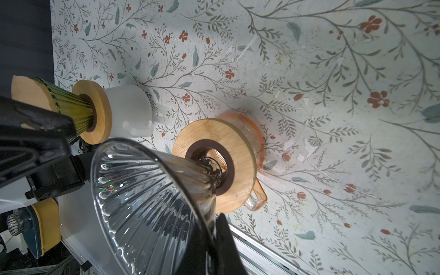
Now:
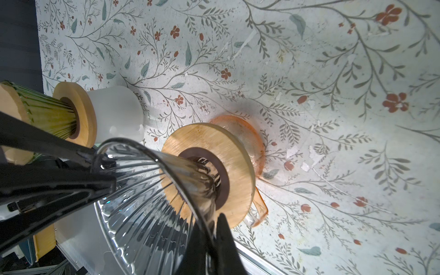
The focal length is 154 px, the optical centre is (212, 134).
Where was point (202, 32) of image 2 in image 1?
[209, 36]
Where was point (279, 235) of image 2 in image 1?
[277, 222]
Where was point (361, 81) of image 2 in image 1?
[348, 80]
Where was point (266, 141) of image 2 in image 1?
[266, 135]
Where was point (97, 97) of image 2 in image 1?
[111, 95]
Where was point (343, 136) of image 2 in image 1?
[334, 129]
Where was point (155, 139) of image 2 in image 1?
[162, 134]
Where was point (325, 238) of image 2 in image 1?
[318, 223]
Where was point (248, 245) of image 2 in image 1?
[249, 232]
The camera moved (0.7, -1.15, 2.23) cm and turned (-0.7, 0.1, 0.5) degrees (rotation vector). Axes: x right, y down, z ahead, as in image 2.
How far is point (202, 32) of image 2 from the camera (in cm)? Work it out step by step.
Same point in image 1: (209, 36)
Lens distortion: small, but non-square pixels can throw off triangulation
Depth by eye ≈ 21.9 cm
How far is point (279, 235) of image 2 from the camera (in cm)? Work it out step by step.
Same point in image 1: (277, 222)
Lens distortion: small, but non-square pixels can throw off triangulation
Depth by eye ≈ 22.5 cm
